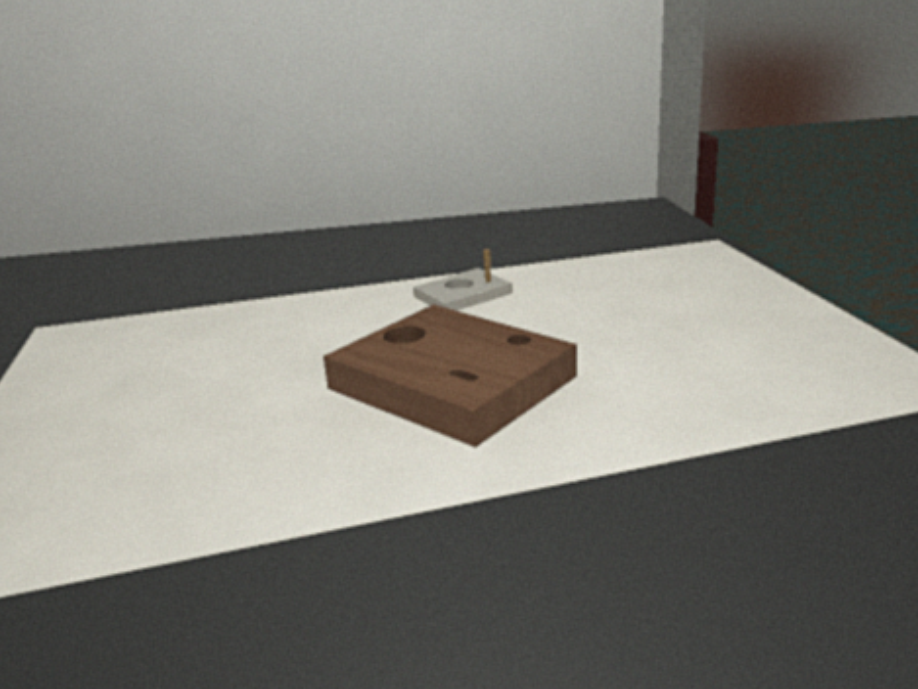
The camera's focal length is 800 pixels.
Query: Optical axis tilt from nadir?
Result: 65 deg
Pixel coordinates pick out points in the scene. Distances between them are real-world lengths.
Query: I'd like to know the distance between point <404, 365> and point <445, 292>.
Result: 18.4 cm
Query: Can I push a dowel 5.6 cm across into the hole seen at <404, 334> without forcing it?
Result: no
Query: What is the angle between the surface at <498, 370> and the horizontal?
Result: 0 deg
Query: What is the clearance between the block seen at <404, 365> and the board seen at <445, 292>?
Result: 4.3 cm
